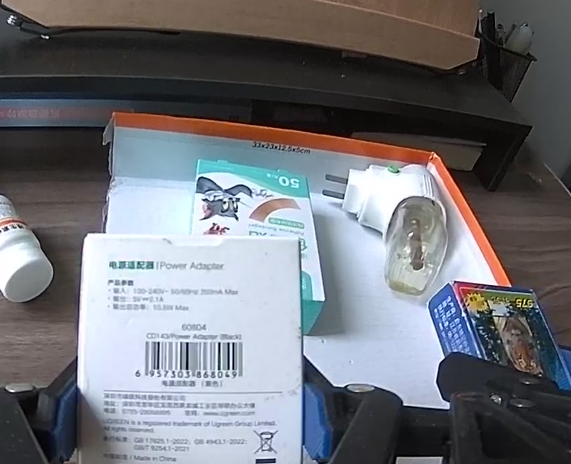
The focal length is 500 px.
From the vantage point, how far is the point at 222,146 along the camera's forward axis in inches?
12.44

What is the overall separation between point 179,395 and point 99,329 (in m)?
0.025

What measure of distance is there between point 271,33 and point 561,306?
0.305 m

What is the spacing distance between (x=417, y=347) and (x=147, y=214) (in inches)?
7.13

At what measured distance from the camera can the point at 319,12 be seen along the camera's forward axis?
13.48 inches

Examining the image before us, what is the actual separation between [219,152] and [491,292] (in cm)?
19.2

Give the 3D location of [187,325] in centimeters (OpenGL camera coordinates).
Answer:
(-2.4, -2.3, -11.8)

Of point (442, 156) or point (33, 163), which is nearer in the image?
point (33, 163)

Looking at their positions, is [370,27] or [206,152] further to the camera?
[370,27]

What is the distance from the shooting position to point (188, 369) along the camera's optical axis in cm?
11.6

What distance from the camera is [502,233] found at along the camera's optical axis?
40.1 cm

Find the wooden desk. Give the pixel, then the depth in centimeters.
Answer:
(58, 328), 22.9 centimeters

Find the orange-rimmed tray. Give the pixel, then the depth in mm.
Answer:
(473, 220), 309 mm

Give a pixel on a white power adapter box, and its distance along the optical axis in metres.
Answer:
[189,370], 0.116 metres

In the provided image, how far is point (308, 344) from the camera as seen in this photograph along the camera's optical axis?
26.2 cm

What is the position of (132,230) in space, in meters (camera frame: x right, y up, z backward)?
(-0.090, 0.001, -0.286)

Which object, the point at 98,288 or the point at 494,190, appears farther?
the point at 494,190

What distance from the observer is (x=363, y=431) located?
0.288ft

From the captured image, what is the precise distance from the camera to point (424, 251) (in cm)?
30.0

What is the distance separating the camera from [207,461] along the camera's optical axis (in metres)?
0.111

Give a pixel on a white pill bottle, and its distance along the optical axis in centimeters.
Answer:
(9, 251), 21.9 centimeters
